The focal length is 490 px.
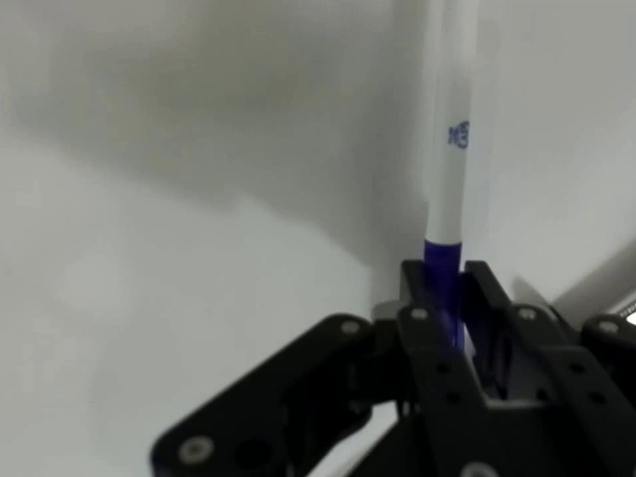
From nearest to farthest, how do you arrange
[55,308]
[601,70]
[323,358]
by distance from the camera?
[323,358], [601,70], [55,308]

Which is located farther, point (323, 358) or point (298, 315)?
point (298, 315)

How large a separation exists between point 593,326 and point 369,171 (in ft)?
0.29

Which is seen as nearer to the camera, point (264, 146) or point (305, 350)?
point (305, 350)

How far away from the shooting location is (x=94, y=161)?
0.567 feet

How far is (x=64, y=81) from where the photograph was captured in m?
0.16

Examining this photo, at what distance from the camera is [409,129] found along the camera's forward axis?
167 mm

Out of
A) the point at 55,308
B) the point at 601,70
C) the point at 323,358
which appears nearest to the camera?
the point at 323,358

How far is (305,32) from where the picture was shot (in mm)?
156

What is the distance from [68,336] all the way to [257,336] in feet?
0.24

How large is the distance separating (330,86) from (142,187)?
2.93 inches

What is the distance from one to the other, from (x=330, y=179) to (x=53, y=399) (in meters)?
0.15

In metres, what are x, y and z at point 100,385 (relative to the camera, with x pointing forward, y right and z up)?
(0.205, -0.088, -0.060)

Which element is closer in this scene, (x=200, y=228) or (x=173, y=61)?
(x=173, y=61)

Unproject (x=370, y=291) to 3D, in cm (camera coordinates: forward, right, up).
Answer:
(18.9, 2.1, -2.1)

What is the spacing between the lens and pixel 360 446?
0.708 ft

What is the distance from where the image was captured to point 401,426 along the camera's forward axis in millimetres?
90

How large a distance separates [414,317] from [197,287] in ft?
0.31

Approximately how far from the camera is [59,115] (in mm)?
168

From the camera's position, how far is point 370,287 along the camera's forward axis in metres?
0.19

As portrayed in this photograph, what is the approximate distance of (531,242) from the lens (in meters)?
0.18

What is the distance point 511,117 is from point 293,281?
9.9 centimetres

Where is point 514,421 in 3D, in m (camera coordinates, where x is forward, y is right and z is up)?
(0.089, 0.037, -0.034)
